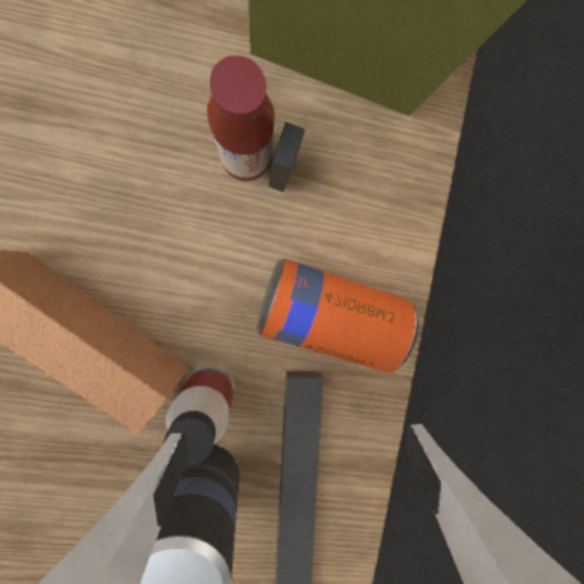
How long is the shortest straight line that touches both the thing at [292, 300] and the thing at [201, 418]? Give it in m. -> about 0.048 metres
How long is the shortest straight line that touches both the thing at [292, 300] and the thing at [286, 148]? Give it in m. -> about 0.059 metres
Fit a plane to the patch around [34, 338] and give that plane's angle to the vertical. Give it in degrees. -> about 90 degrees
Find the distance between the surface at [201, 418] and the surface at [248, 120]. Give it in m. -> about 0.182 metres
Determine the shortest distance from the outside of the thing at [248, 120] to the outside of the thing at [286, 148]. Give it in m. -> about 0.005 metres
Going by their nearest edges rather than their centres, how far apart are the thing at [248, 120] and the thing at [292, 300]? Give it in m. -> about 0.073 metres
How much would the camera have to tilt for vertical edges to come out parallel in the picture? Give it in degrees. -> about 83 degrees
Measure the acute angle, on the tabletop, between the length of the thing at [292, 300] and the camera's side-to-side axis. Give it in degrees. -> about 18 degrees
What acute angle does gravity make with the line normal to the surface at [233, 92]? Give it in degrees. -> about 0 degrees
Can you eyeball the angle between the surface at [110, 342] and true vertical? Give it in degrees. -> about 0 degrees
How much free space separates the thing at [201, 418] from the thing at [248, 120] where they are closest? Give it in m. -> about 0.165 metres
